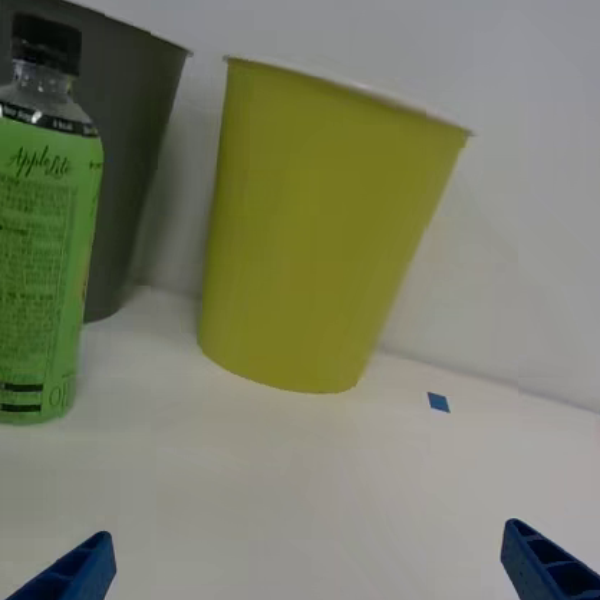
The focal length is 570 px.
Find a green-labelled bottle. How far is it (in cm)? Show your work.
Pixel: (26, 230)
Opposite edges: (35, 63), (35, 422)
Size in the image = 422 − 63 = 359 px
Real size ≈ 18.5 cm
Depth = focal length × real size ÷ size in the image = 570 × 18.5 ÷ 359 = 29.4 cm
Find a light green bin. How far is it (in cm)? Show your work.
Pixel: (319, 234)
Opposite edges: (267, 385), (351, 90)
Size in the image = √((351 − 267)² + (385 − 90)²) = 307 px
Real size ≈ 22.6 cm
Depth = focal length × real size ÷ size in the image = 570 × 22.6 ÷ 307 = 42.0 cm
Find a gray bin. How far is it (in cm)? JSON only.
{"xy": [125, 162], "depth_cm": 42.9}
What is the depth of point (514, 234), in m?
0.572
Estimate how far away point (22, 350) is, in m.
0.298
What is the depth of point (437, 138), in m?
0.388
